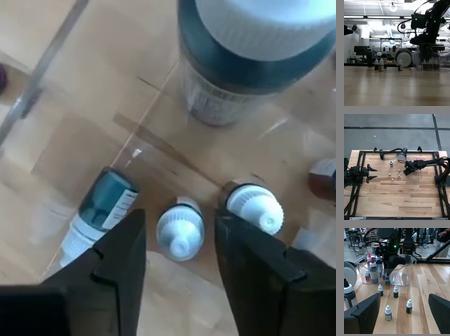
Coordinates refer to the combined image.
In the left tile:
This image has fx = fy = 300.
Query: How far do I need to slide sideways to line up with the upright food coloring bottle located at <179, 227>?
Result: 0.2 centimetres left to line up with the upright food coloring bottle located at <179, 227>.
